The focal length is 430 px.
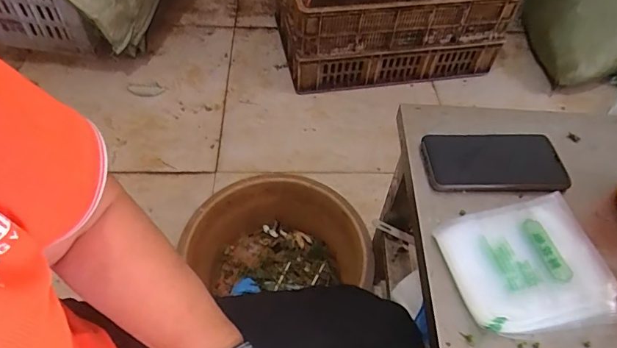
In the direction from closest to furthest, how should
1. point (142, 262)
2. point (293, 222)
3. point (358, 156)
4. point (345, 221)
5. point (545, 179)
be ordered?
point (142, 262), point (545, 179), point (345, 221), point (293, 222), point (358, 156)

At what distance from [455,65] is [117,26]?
982 mm

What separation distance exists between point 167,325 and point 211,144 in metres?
0.82

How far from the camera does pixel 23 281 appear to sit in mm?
219

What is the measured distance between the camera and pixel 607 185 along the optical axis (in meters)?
0.51

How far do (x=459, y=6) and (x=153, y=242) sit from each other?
1038 mm

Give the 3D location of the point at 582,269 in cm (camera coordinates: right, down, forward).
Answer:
(26.1, 9.1, 42.1)

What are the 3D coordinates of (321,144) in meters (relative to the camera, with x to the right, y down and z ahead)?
(0.033, -0.078, 1.131)

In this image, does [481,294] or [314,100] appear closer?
[481,294]

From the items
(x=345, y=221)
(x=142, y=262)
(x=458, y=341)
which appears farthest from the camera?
(x=345, y=221)

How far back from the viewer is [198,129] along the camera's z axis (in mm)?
1153

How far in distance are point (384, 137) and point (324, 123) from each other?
17.1cm

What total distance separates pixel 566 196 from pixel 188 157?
844 mm

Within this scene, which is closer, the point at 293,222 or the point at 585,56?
the point at 293,222

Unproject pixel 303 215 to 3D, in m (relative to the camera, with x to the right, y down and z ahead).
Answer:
(-0.011, 0.084, 0.894)

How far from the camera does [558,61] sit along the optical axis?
1.34 meters

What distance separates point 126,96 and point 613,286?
121.2 centimetres

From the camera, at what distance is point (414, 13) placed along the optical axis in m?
1.09

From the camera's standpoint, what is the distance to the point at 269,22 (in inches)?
60.69

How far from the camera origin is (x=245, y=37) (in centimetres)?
145.0

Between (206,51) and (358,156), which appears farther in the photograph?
(206,51)

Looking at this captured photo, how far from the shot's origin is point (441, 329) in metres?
0.38

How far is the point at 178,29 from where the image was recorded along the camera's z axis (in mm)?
1490
